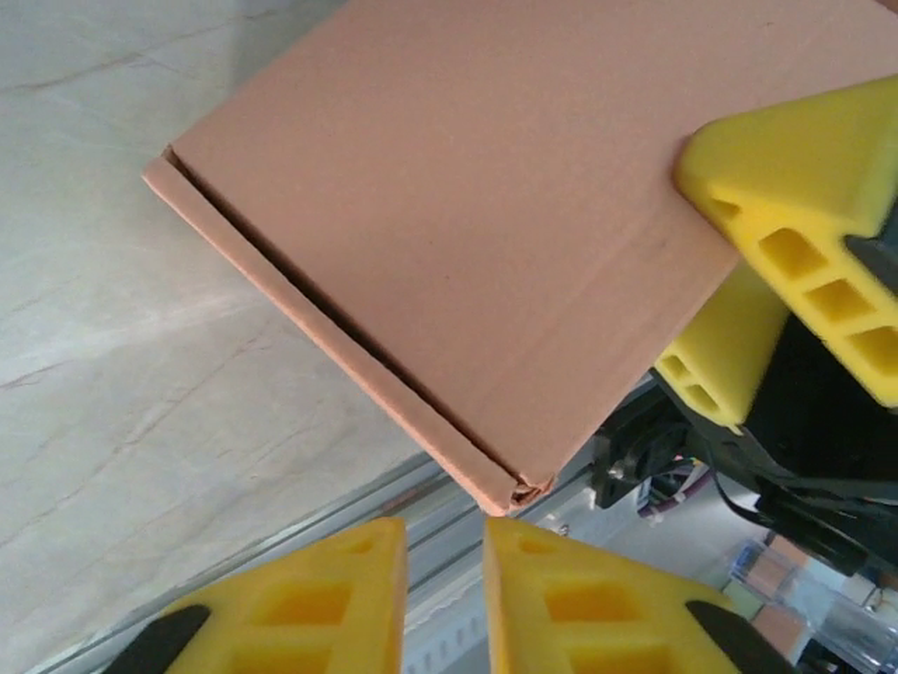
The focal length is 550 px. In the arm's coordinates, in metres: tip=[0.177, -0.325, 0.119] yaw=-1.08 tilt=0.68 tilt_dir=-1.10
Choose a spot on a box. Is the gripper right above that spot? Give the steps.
Box: pixel (465, 211)
Going straight down, the gripper lands at: (228, 339)
Offset right in the image: about 0.029 m
Offset up in the image: about 0.047 m
Image right, in the arm's axes = (cos(yaw), sin(yaw)) = (cos(-1.08), sin(-1.08)) = (0.471, -0.882)
Image up, in the arm's axes = (-sin(yaw), cos(yaw)) = (0.882, 0.471)
Move = offset right * image right + offset up * image up = 0.029 * (0.471, -0.882) + 0.047 * (0.882, 0.471) = (0.055, -0.003) m
Goal = tip + move = (0.177, -0.325) + (0.055, -0.003) = (0.232, -0.328) m
Length of the move = sqrt(0.055^2 + (-0.003)^2) = 0.055 m
Lined up (within 0.02 m)? 0.055 >= 0.02, so no
